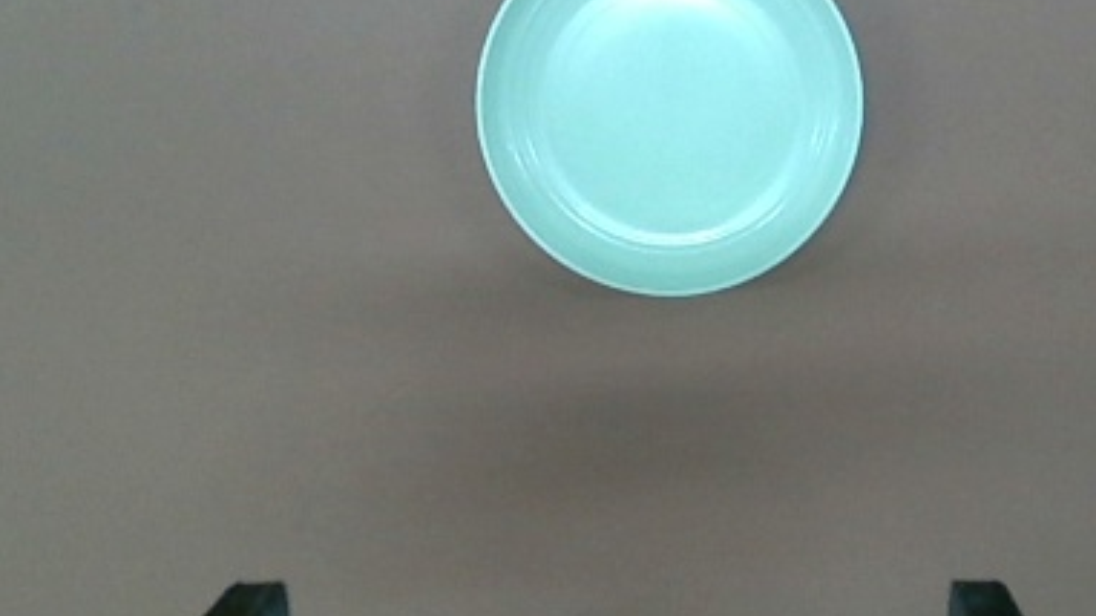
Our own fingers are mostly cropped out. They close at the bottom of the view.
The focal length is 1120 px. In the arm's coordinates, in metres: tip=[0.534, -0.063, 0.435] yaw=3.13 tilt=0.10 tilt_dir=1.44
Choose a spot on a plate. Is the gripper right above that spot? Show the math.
Plate: at (668, 99)
Spot straight below the gripper: (683, 150)
Error right in the image ≈ -0.007 m
Error up in the image ≈ 0.027 m
Image right, in the arm's axes = (cos(yaw), sin(yaw)) = (cos(3.13), sin(3.13)) = (-1.000, 0.012)
Image up, in the arm's axes = (-sin(yaw), cos(yaw)) = (-0.012, -1.000)
Move = error right × image right + error up × image up = -0.007 × (-1.000, 0.012) + 0.027 × (-0.012, -1.000) = (0.007, -0.027) m
New position = tip + move = (0.534, -0.063) + (0.007, -0.027) = (0.541, -0.090) m
Distance to move = √(0.007² + (-0.027)²) = 0.028 m
Lined up (within 0.02 m)? 0.028 ≥ 0.02, so no
